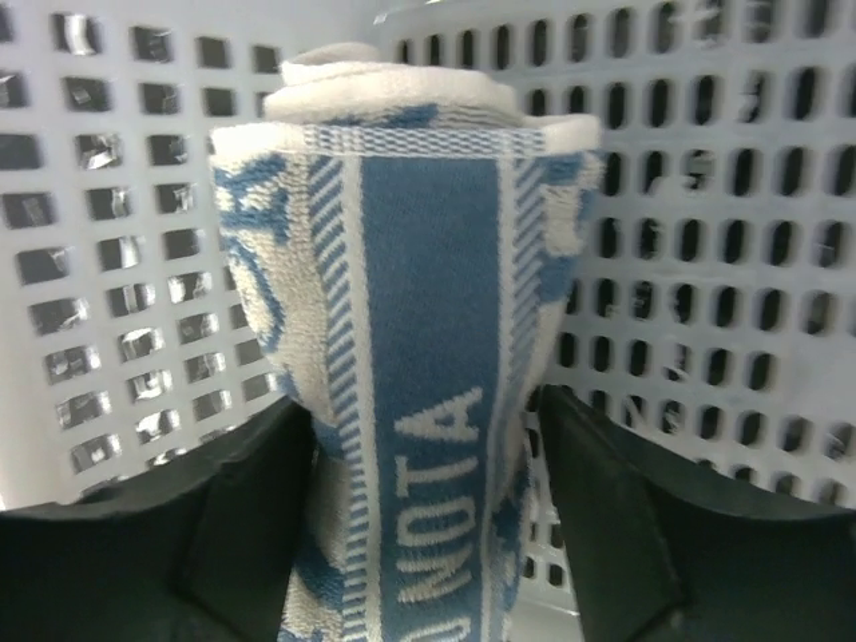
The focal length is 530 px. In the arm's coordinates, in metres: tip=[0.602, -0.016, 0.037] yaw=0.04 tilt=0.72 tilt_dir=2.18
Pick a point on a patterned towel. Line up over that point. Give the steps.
Patterned towel: at (403, 217)
Where the gripper would land: (427, 394)
Gap right in the image ≈ 0.017 m (measured parallel to the ground, though from here the point appears left of the landing spot)
Gap up in the image ≈ 0.053 m
Image right, in the arm's axes = (cos(yaw), sin(yaw)) = (cos(0.04), sin(0.04)) = (0.999, 0.040)
Image up, in the arm's axes = (-sin(yaw), cos(yaw)) = (-0.040, 0.999)
Move = gap right × image right + gap up × image up = 0.017 × (0.999, 0.040) + 0.053 × (-0.040, 0.999) = (0.015, 0.054) m
Target = tip + move = (0.602, -0.016) + (0.015, 0.054) = (0.617, 0.038) m
Distance to move = √(0.015² + 0.054²) = 0.056 m
Lined up to begin with (within 0.02 m)? 0.056 ≥ 0.02, so no
